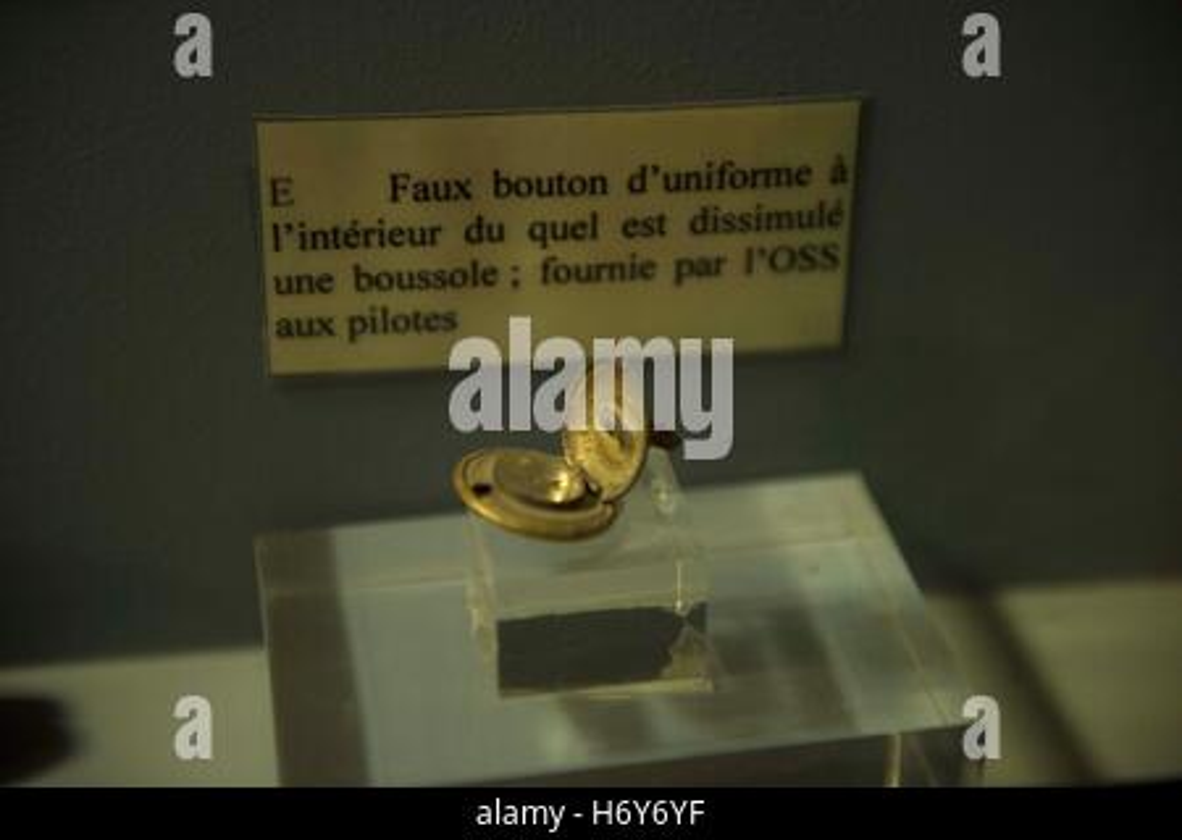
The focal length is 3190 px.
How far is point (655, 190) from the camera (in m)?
0.38
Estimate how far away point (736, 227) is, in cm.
38.6
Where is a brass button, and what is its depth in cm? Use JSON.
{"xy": [566, 476], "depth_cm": 37.2}
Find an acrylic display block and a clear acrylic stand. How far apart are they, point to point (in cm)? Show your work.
Acrylic display block: at (768, 644), depth ≈ 38.4 cm
Clear acrylic stand: at (597, 599), depth ≈ 37.2 cm
Offset in the image plane ≈ 2.1 cm
Depth offset = 38.4 - 37.2 = 1.2 cm
Distance = √(offset in the image plane² + depth offset²) = √(2.1² + 1.2²) = 2.4 cm
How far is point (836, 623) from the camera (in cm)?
38.8
